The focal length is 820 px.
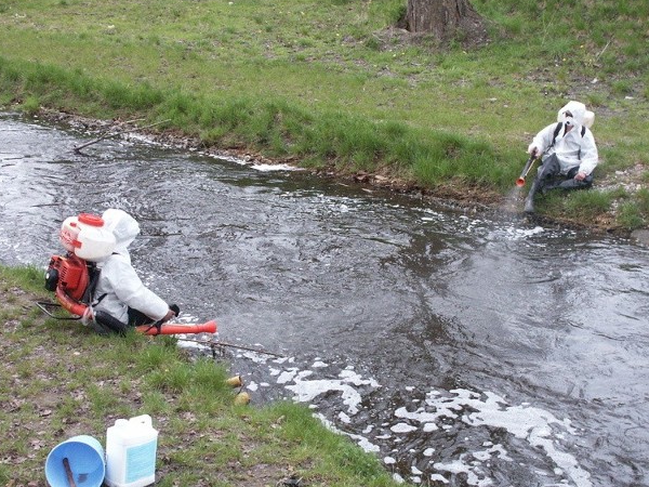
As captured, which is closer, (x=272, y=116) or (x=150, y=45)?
(x=272, y=116)

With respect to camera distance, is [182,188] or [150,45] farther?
[150,45]

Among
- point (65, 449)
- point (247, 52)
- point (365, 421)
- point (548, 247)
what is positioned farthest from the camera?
point (247, 52)

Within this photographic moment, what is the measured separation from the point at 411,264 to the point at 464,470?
15.1 feet

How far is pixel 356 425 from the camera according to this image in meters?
7.32

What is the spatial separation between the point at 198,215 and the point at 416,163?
4.00 m

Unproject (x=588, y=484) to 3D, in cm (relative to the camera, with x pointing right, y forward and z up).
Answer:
(211, 660, -192)

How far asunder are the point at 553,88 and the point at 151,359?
40.7ft

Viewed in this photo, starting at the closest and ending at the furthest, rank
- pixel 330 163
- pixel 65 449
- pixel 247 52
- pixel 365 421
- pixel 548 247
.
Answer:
1. pixel 65 449
2. pixel 365 421
3. pixel 548 247
4. pixel 330 163
5. pixel 247 52

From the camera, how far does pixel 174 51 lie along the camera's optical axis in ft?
68.4

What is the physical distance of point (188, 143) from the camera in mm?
16354

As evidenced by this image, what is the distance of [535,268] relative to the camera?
11.1m

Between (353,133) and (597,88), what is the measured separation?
5889mm

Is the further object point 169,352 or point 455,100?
point 455,100

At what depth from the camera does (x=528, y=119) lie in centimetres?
1551

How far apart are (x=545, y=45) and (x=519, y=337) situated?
1187cm

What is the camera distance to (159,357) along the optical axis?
7659 mm

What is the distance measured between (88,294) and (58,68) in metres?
12.7

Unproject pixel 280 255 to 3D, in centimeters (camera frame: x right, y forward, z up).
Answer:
(-59, 1115, -17)

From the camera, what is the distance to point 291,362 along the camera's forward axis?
838 centimetres

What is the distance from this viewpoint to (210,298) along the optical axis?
32.1 feet

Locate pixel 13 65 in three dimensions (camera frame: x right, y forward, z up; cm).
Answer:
(-741, 1964, 424)

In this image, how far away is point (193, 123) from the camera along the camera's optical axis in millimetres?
16746
